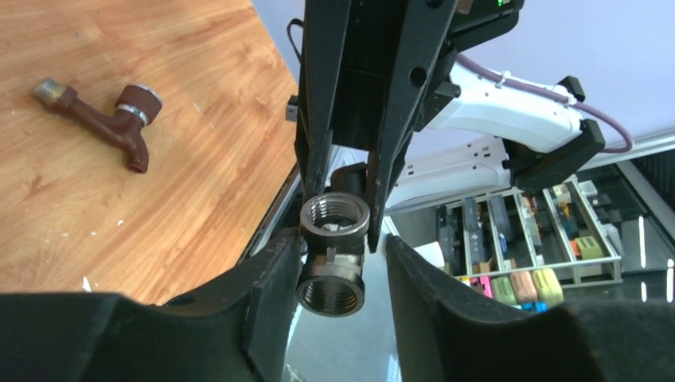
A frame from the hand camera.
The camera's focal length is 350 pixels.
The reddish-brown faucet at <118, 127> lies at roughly 12.9 inches from the camera.
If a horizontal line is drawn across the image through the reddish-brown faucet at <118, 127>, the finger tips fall below it.
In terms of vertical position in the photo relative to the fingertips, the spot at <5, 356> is further down.
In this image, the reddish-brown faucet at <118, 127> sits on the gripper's left.
